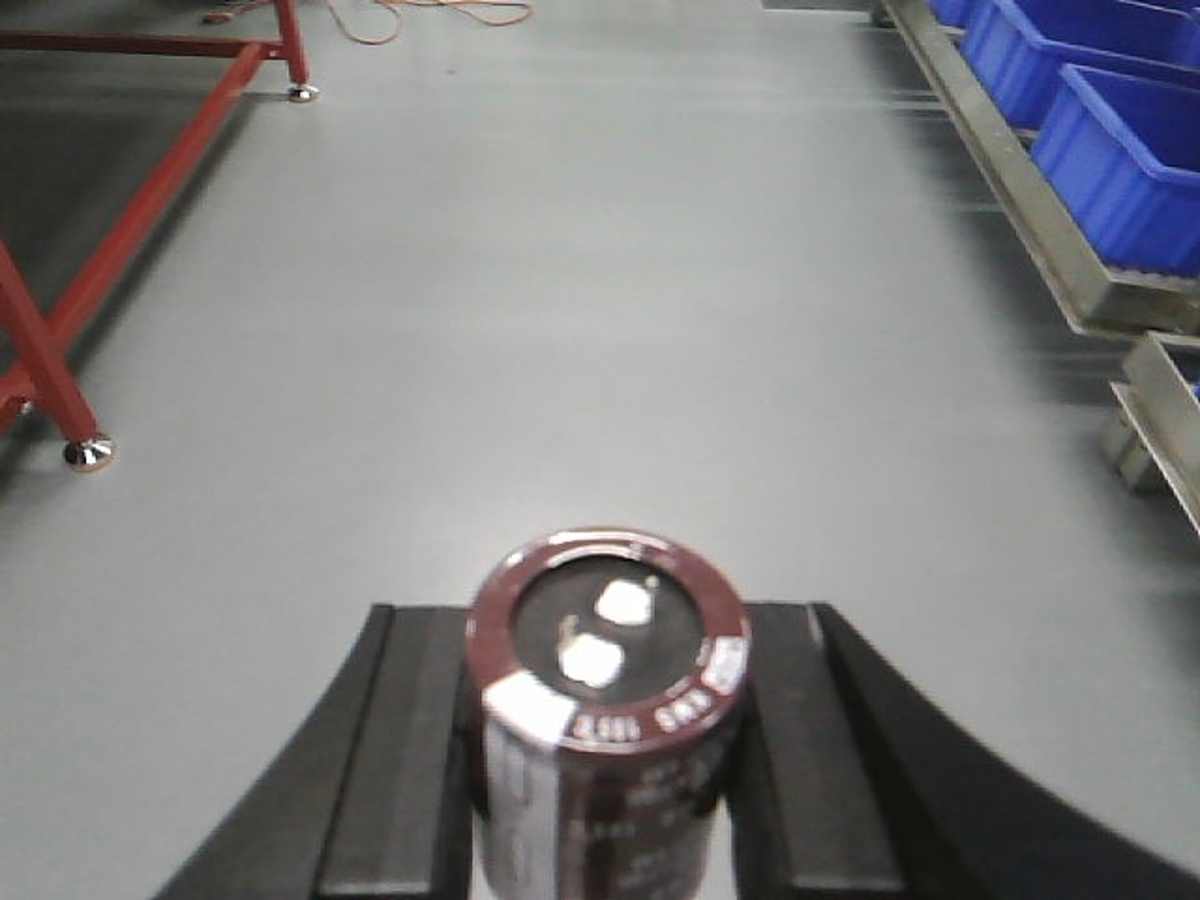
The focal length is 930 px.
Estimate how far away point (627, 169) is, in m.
2.40
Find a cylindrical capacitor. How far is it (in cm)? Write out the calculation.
Pixel: (606, 636)
Opposite edges: (479, 714), (734, 714)
Apparent span = 734 - 479 = 255 px
Real span ≈ 2.7 cm
Distance = focal length * real span / apparent span = 930 * 2.7 / 255 = 9.8 cm
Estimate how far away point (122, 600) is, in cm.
131.9
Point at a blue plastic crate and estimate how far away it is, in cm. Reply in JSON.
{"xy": [1118, 141], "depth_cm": 174.8}
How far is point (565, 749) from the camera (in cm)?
9.5
